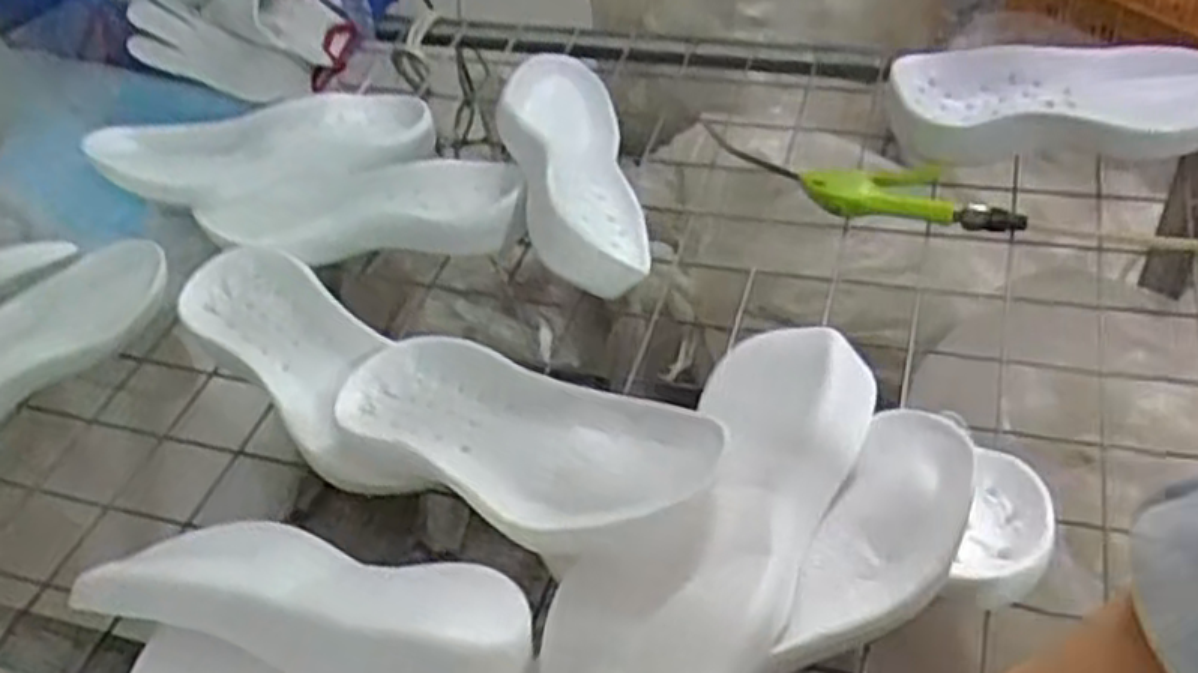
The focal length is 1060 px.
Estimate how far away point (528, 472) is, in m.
0.623
